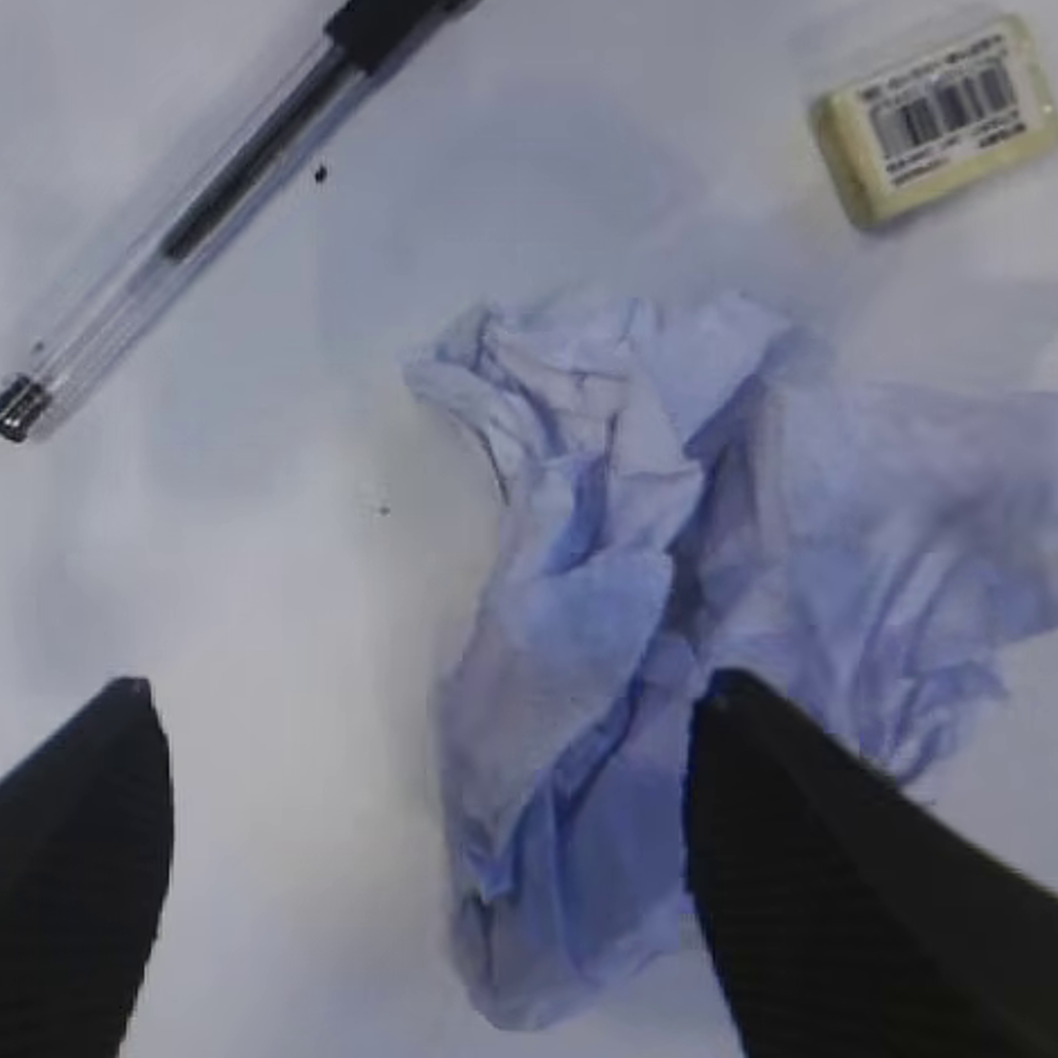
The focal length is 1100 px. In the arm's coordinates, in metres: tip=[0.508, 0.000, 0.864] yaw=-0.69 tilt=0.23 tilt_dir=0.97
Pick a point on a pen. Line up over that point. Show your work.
Pen: at (192, 199)
Going straight down, the gripper lands at: (421, 535)
Error right in the image ≈ -0.038 m
Error up in the image ≈ 0.057 m
Image right, in the arm's axes = (cos(yaw), sin(yaw)) = (cos(-0.69), sin(-0.69)) = (0.771, -0.637)
Image up, in the arm's axes = (-sin(yaw), cos(yaw)) = (0.637, 0.771)
Move = error right × image right + error up × image up = -0.038 × (0.771, -0.637) + 0.057 × (0.637, 0.771) = (0.007, 0.068) m
Target = tip + move = (0.508, 0.000) + (0.007, 0.068) = (0.515, 0.068) m
Length of the move = √(0.007² + 0.068²) = 0.068 m
Lined up before the move (within 0.02 m)? 0.068 ≥ 0.02, so no
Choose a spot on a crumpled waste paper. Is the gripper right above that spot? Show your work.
Crumpled waste paper: at (723, 610)
Going straight down, the gripper lands at: (421, 535)
Error right in the image ≈ 0.043 m
Error up in the image ≈ -0.001 m
Image right, in the arm's axes = (cos(yaw), sin(yaw)) = (cos(-0.69), sin(-0.69)) = (0.771, -0.637)
Image up, in the arm's axes = (-sin(yaw), cos(yaw)) = (0.637, 0.771)
Move = error right × image right + error up × image up = 0.043 × (0.771, -0.637) + (-0.001) × (0.637, 0.771) = (0.033, -0.028) m
Target = tip + move = (0.508, 0.000) + (0.033, -0.028) = (0.541, -0.028) m
Length of the move = √(0.033² + (-0.028)²) = 0.043 m
Lined up (within 0.02 m)? 0.043 ≥ 0.02, so no
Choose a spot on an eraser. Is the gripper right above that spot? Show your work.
Eraser: at (937, 116)
Going straight down, the gripper lands at: (421, 535)
Error right in the image ≈ 0.081 m
Error up in the image ≈ 0.070 m
Image right, in the arm's axes = (cos(yaw), sin(yaw)) = (cos(-0.69), sin(-0.69)) = (0.771, -0.637)
Image up, in the arm's axes = (-sin(yaw), cos(yaw)) = (0.637, 0.771)
Move = error right × image right + error up × image up = 0.081 × (0.771, -0.637) + 0.070 × (0.637, 0.771) = (0.107, 0.002) m
Target = tip + move = (0.508, 0.000) + (0.107, 0.002) = (0.615, 0.002) m
Length of the move = √(0.107² + 0.002²) = 0.107 m
Lined up (within 0.02 m)? 0.107 ≥ 0.02, so no
